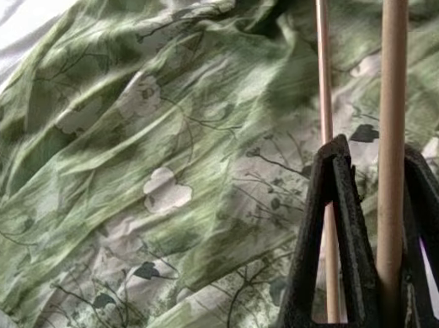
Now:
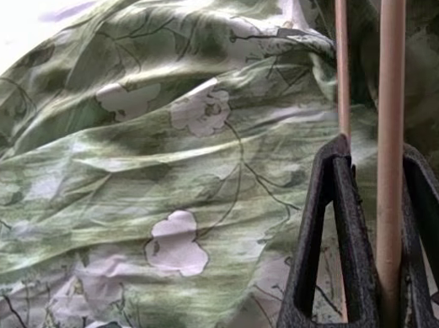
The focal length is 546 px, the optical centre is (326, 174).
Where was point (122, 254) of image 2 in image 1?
[130, 216]
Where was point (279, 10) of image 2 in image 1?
[163, 5]
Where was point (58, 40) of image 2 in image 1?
[4, 100]
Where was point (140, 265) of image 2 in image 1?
[145, 217]
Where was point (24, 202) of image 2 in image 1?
[37, 222]
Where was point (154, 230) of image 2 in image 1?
[145, 190]
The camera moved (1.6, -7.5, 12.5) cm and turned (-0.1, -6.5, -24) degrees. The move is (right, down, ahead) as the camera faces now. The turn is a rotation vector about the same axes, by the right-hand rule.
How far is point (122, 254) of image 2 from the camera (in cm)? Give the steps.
In image 1: (130, 216)
Lens distortion: small
Corrected for the turn = (130, 216) rotated by (0.1, 6.5, 24) degrees = (196, 146)
Shift in y = 146 - 254 = -108 px
Pixels from centre = 146 - 174 = -28 px
Depth = (focal length × move down - pixels from centre × move ahead) / shift = (546 × (-7.5) - (-28) × 12.5) / (-108) = (-4095 - (-350)) / (-108) = -3745 / (-108) = 34.7 cm
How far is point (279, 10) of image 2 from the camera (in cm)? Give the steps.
In image 1: (163, 5)
Lens distortion: small
Corrected for the turn = (163, 5) rotated by (0.1, 6.5, 24) degrees = (307, -31)
Shift in y = -31 - 10 = -41 px
Pixels from centre = -31 - 174 = -205 px
Depth = (focal length × move down - pixels from centre × move ahead) / shift = (546 × (-7.5) - (-205) × 12.5) / (-41) = (-4095 - (-2562.5)) / (-41) = -1532.5 / (-41) = 37.4 cm
